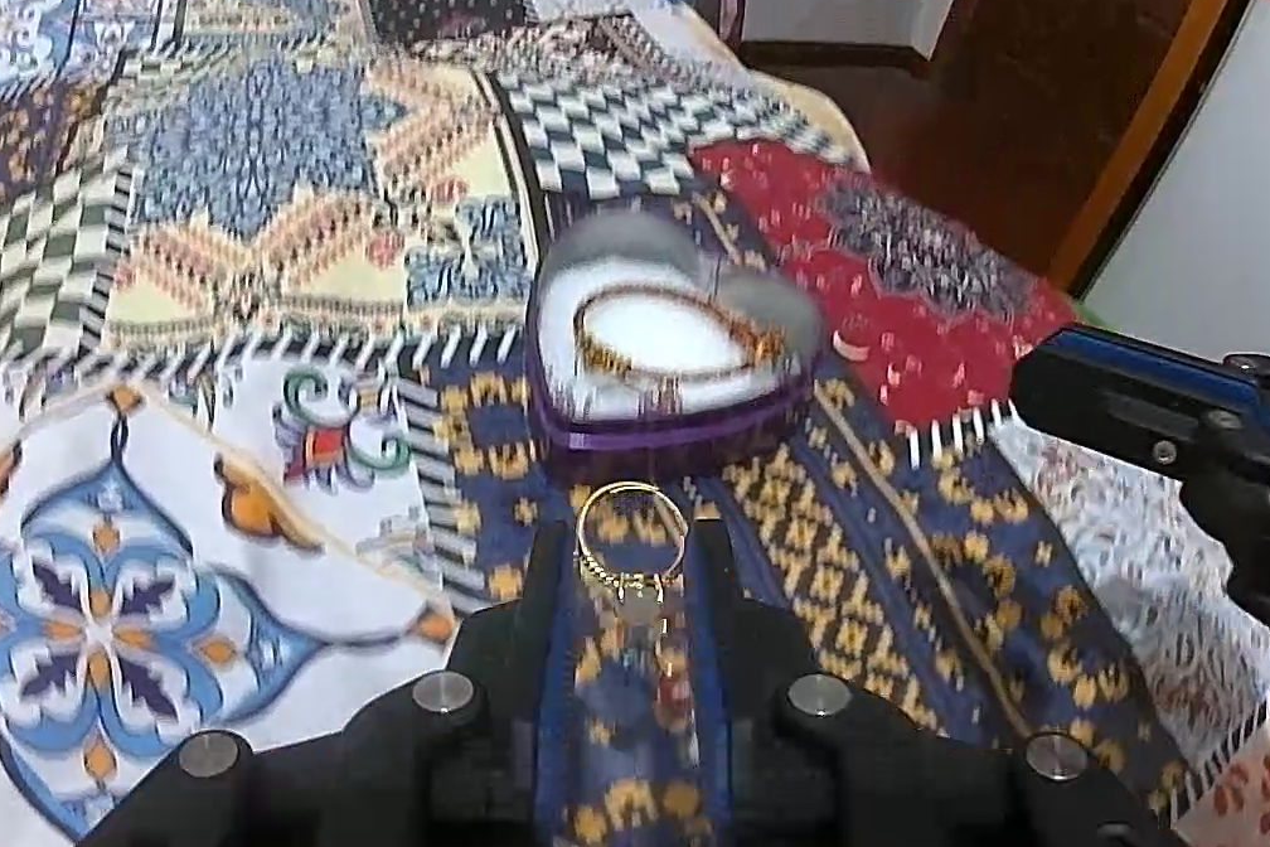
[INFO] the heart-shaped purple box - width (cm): 9.7
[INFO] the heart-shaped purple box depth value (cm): 22.5
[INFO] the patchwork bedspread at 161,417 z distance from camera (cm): 21.1
